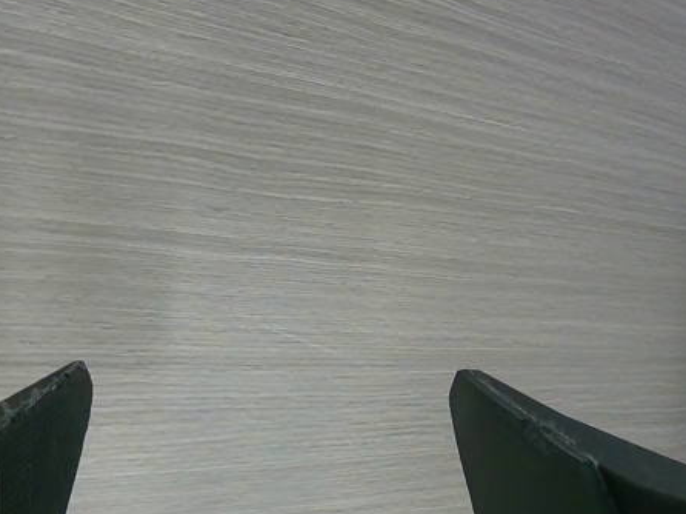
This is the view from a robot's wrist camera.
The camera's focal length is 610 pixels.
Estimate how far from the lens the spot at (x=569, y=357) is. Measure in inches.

approximately 18.2 inches

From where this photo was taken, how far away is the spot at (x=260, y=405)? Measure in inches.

approximately 13.2 inches

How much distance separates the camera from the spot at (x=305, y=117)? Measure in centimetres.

approximately 35.4 centimetres

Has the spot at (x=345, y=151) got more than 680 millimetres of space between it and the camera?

no

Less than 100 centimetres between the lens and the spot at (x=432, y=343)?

yes

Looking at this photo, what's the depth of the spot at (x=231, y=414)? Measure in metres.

approximately 0.327 metres

